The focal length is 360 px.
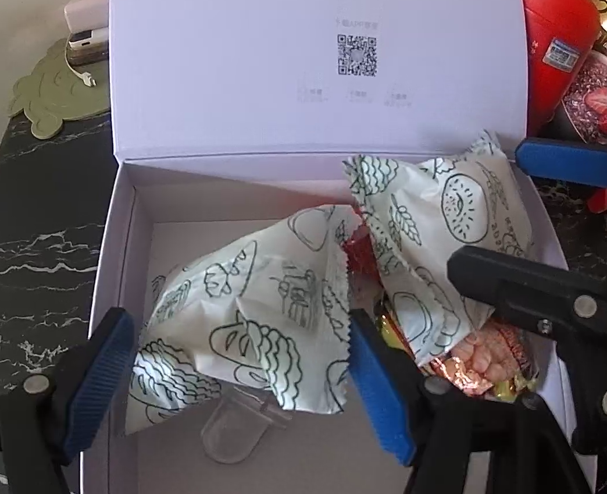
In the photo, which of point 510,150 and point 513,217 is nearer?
point 513,217

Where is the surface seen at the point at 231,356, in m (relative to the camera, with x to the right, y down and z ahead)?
(-0.021, 0.033, 0.101)

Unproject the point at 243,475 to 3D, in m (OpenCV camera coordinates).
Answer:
(-0.022, 0.107, 0.140)

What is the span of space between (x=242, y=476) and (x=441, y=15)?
244mm

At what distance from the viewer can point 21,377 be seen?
0.140 meters

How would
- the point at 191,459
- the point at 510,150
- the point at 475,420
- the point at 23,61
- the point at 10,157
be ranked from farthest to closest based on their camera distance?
the point at 23,61
the point at 10,157
the point at 510,150
the point at 191,459
the point at 475,420

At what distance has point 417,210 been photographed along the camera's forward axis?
125 millimetres

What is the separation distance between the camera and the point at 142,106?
0.139 meters

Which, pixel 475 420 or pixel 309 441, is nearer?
pixel 475 420

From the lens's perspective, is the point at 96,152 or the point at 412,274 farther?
the point at 96,152

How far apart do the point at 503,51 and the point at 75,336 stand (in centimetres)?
28.5

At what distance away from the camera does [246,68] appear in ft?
0.472

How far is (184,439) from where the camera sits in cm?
14.3

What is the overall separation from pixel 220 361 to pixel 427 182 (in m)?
0.094

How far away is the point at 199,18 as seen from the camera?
0.131 meters

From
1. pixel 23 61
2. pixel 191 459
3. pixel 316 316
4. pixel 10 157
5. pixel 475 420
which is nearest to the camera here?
pixel 475 420

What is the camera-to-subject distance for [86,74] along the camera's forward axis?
23.2cm

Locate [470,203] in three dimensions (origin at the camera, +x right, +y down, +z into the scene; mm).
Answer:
(61, -14, 120)

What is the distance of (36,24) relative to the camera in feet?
0.793

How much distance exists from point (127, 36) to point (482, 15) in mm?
186

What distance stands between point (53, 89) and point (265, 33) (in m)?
0.224

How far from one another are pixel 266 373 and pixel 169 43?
14.1 cm

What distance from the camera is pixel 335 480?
14.5 centimetres
